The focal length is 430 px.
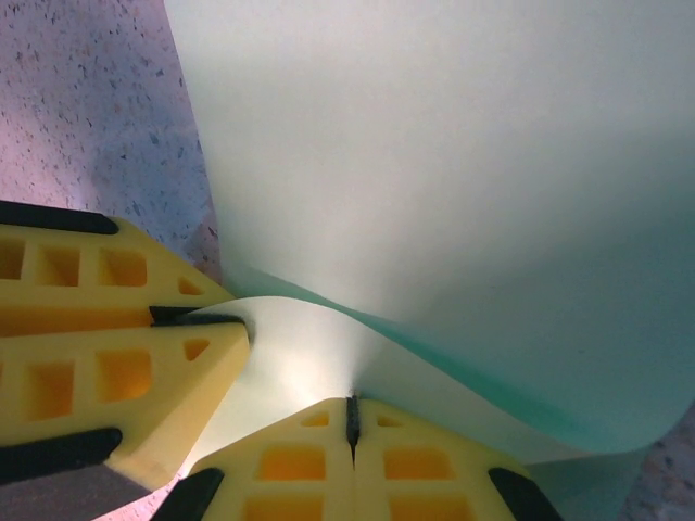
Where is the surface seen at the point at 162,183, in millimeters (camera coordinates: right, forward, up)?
(-53, 120, 23)

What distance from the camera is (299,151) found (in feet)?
0.28

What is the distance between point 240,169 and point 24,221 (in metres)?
0.05

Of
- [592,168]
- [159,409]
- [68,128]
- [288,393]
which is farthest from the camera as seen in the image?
[68,128]

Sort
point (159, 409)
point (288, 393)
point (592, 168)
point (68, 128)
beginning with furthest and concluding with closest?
point (68, 128), point (288, 393), point (159, 409), point (592, 168)

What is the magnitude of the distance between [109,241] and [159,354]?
3.1 cm

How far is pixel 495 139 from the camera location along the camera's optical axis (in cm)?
6.1

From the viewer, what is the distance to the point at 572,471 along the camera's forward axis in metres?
0.07

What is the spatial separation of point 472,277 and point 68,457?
71 mm

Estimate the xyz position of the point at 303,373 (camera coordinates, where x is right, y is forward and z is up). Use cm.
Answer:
(-1.1, 9.9, -2.6)

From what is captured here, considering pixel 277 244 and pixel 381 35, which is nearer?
pixel 381 35

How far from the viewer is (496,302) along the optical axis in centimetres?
6.8

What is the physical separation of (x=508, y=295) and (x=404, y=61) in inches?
1.58

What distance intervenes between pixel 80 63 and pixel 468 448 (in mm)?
152

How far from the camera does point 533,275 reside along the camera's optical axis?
0.06 metres

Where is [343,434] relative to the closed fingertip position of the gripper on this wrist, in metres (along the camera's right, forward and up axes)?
(-0.002, -0.020, 0.005)

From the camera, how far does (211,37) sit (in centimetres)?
9.2

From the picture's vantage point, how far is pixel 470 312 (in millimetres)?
71

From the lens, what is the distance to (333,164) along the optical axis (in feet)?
0.26

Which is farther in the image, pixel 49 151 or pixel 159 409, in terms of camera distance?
pixel 49 151

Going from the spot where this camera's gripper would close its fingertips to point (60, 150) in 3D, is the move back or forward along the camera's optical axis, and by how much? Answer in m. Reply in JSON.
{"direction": "forward", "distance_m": 0.064}

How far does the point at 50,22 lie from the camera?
0.14m

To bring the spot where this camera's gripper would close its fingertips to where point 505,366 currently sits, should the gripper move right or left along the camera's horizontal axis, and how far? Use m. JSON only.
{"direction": "right", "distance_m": 0.024}

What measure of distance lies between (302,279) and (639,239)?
62mm

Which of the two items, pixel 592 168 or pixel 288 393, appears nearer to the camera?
pixel 592 168

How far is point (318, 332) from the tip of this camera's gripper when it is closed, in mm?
21

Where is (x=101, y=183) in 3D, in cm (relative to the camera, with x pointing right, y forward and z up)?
(-8.4, 14.3, 2.8)
